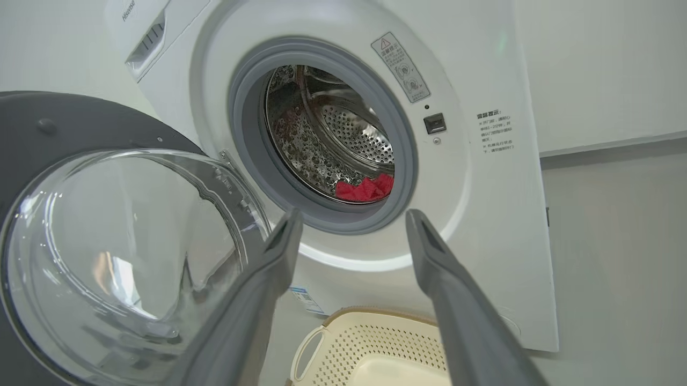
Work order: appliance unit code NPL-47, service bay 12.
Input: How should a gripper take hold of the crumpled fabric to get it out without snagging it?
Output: Pinch a loose fold of the fabric gently and pull it slowly straight out through the opening.
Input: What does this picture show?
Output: A gripper's two fingers point toward an open front-loading washing machine with a red cloth inside and a cream plastic basket below it.
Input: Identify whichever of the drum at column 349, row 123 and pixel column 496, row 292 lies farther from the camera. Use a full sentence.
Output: Of the drum at column 349, row 123 and pixel column 496, row 292, the one with the larger depth is the drum at column 349, row 123.
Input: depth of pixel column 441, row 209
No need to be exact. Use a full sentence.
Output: From the lens, pixel column 441, row 209 is about 14 inches away.
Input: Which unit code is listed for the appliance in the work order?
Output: The appliance's unit code is NPL-47.
